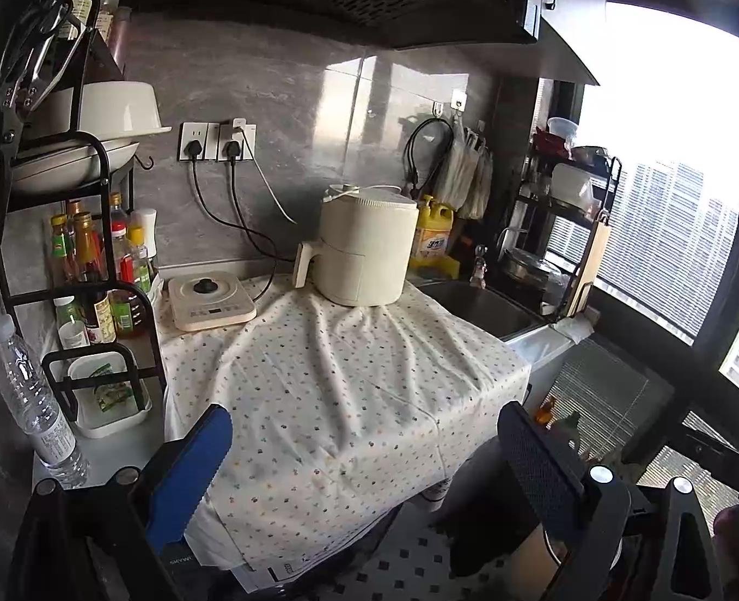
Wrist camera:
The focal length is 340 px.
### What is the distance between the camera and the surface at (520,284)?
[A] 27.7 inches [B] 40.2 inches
B

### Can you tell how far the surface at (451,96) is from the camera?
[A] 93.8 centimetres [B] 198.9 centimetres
A

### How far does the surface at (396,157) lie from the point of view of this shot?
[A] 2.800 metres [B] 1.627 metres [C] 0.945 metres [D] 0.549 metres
C

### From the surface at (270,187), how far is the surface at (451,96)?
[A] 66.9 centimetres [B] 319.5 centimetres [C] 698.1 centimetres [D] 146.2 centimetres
A

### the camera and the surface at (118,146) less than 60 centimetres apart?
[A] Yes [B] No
A

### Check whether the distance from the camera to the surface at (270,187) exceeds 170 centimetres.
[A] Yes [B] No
B

